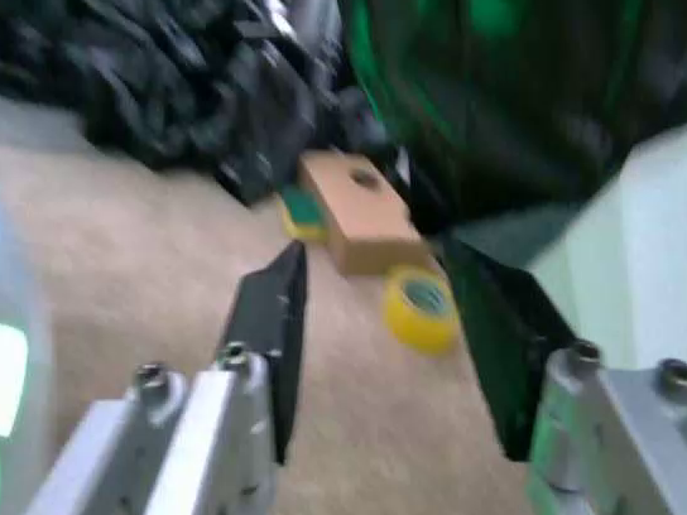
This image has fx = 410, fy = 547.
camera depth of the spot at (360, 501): 17.1 inches
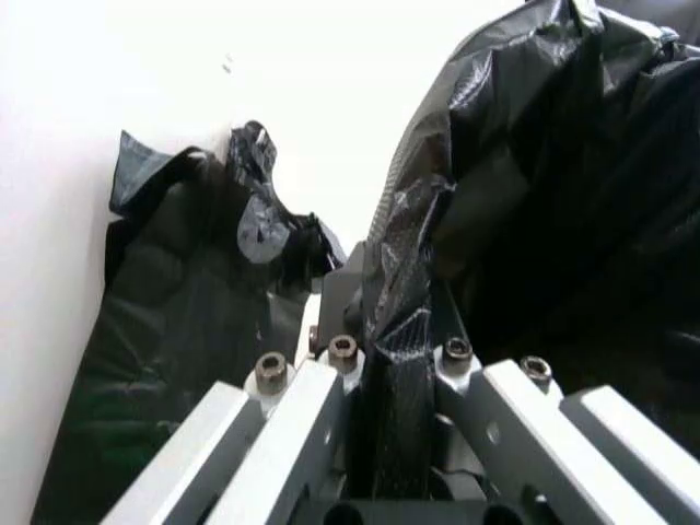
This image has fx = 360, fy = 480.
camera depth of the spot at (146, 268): 14.7 inches
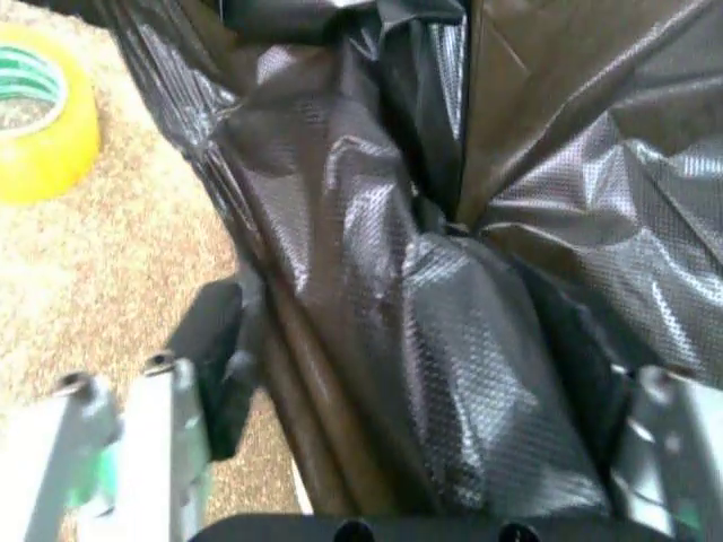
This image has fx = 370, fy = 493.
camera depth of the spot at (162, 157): 14.5 inches
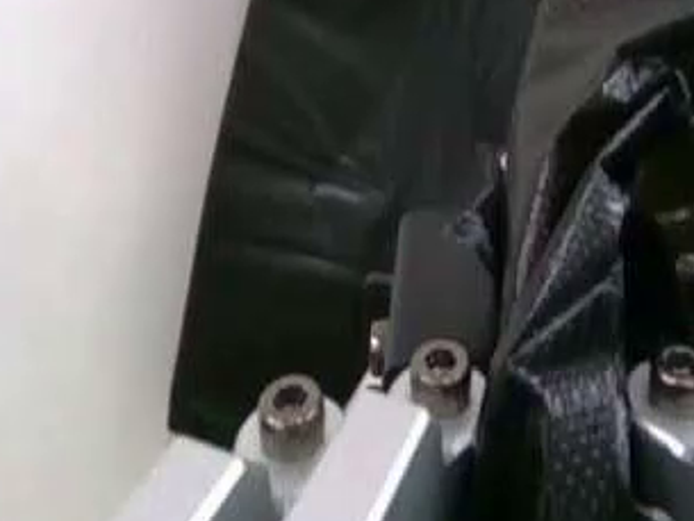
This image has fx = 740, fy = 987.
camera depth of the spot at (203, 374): 16.0 inches
